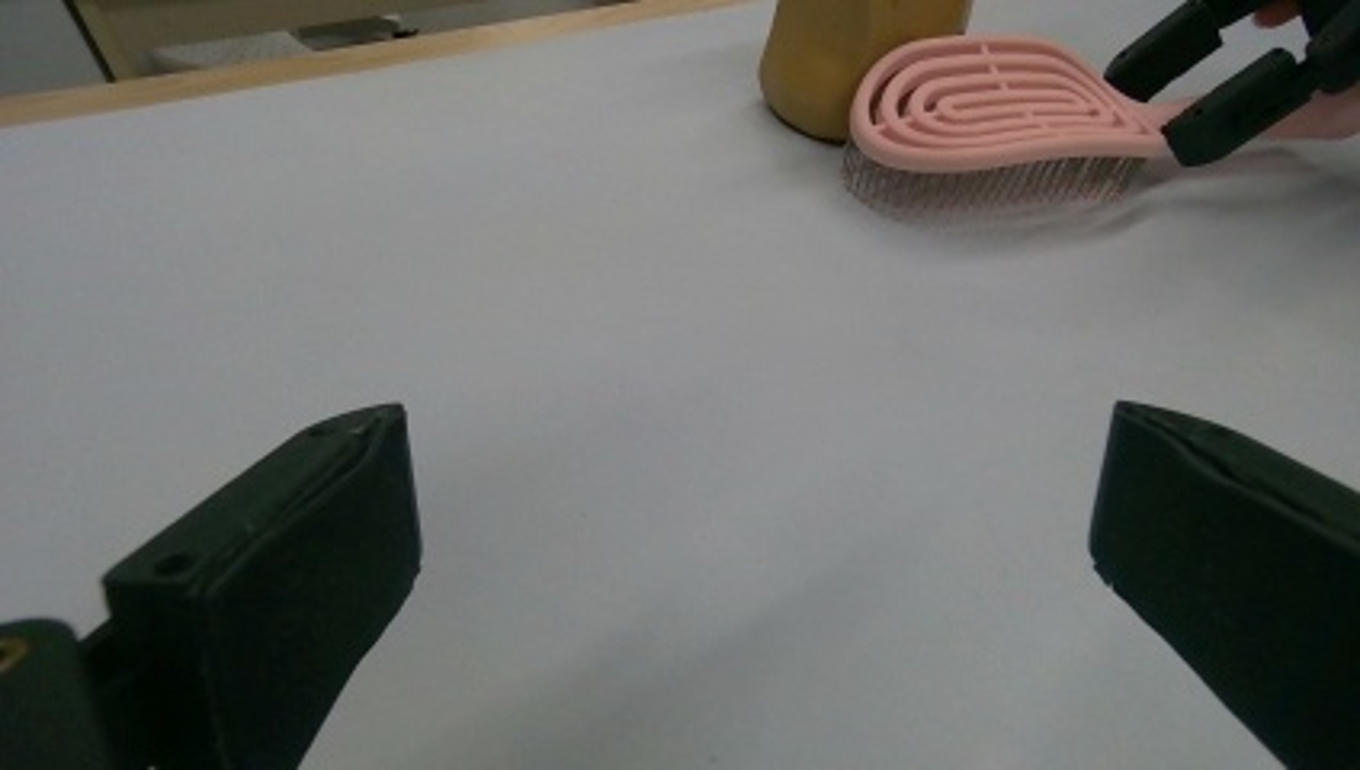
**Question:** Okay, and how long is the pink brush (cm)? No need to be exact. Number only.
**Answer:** 12

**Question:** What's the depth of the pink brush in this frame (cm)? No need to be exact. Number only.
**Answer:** 24

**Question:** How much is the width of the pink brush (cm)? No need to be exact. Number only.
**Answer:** 6

